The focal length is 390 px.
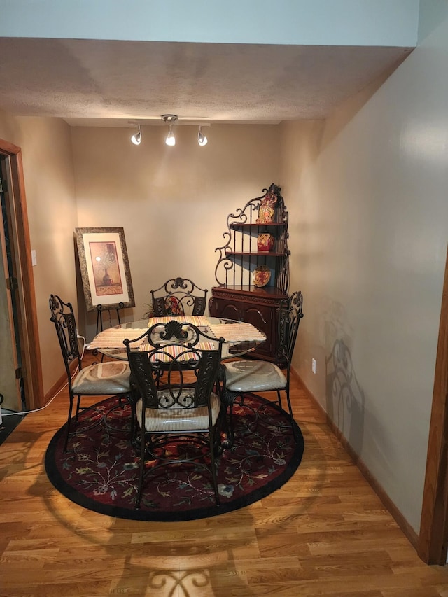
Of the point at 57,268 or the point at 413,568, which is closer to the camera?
the point at 413,568

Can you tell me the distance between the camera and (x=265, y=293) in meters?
4.05

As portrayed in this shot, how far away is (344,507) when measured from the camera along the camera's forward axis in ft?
6.94

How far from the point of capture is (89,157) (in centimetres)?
437

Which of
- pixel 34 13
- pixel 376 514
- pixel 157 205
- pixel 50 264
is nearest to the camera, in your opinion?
pixel 34 13

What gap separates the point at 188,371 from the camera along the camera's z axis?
4098 mm

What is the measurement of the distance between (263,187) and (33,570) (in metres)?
3.98

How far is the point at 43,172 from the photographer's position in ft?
11.3

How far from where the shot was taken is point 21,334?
3.13 meters

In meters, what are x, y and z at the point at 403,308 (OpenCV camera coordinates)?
(0.87, 0.05, 1.91)

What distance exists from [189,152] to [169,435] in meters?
3.11

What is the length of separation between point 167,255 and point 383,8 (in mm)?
3308

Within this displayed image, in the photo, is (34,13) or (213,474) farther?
(213,474)

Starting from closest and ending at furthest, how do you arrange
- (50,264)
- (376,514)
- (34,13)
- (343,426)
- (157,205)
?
(34,13) → (376,514) → (343,426) → (50,264) → (157,205)

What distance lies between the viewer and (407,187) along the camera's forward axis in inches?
72.8

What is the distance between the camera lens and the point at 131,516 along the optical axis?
2051 millimetres

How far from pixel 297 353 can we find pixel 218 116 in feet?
7.43

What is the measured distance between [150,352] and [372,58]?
1754 millimetres

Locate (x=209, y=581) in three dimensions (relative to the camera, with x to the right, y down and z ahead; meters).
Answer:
(-0.06, 1.22, 1.69)

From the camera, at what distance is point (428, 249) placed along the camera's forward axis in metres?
1.70

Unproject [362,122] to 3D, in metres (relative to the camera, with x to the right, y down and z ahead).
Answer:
(0.81, -1.03, 2.32)

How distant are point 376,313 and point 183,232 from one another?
2.87 m

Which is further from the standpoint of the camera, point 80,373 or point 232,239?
point 232,239
